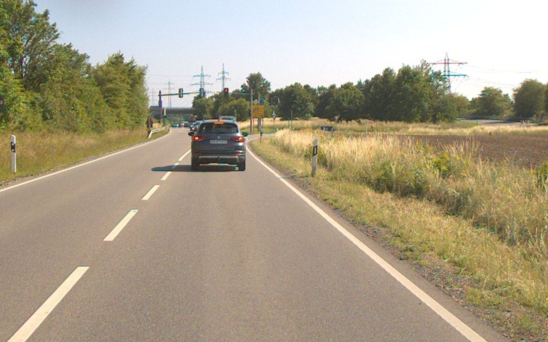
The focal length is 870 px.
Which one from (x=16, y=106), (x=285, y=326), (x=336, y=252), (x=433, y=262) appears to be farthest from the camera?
(x=16, y=106)

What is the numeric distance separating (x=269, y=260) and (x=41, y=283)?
2645 millimetres

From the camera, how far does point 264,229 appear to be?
12.7 m

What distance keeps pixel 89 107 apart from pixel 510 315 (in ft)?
183

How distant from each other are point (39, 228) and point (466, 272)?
20.3 feet

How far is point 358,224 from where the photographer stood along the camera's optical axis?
13.5 meters

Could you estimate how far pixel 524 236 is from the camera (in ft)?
41.2

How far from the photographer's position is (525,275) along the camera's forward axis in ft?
30.7

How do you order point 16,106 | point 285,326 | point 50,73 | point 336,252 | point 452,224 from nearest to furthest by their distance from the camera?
point 285,326 < point 336,252 < point 452,224 < point 16,106 < point 50,73

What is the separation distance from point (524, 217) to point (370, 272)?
4969 millimetres

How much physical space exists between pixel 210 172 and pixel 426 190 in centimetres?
898

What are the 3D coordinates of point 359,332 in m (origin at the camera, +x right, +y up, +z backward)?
(0.62, -1.13, -6.48)

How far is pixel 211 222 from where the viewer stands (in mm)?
13351

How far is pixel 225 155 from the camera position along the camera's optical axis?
27.2 m

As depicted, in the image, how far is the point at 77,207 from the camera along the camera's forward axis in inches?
608

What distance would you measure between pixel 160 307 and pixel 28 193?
1153 centimetres

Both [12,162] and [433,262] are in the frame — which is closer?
[433,262]

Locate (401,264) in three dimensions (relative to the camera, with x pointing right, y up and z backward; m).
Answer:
(1.42, -0.99, -9.88)

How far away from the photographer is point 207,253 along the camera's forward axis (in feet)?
33.8

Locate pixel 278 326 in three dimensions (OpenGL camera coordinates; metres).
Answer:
(0.03, -1.13, -6.72)

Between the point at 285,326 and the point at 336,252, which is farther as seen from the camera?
the point at 336,252

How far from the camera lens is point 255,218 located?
1405 centimetres

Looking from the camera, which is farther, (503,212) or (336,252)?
(503,212)
